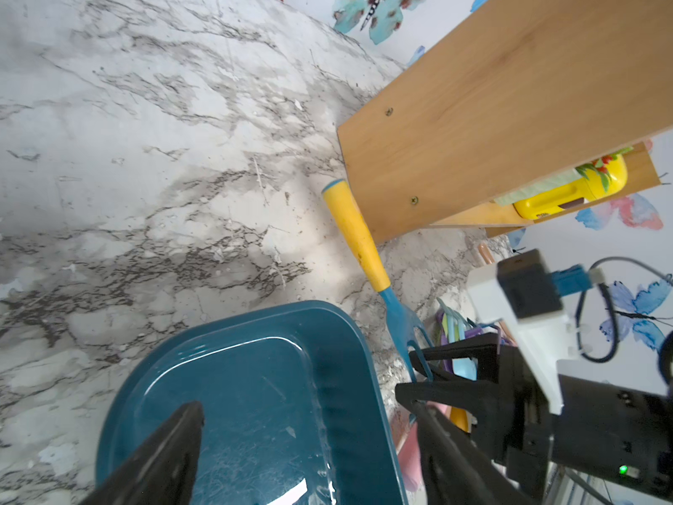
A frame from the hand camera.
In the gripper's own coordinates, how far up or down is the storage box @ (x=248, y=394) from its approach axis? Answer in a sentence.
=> Move the gripper 9.4cm down.
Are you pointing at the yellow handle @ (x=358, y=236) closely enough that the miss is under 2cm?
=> No.
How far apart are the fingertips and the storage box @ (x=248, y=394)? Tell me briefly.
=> Something like 13.3cm.
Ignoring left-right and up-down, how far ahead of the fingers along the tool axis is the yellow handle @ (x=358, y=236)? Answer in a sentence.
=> It's 17.0cm.
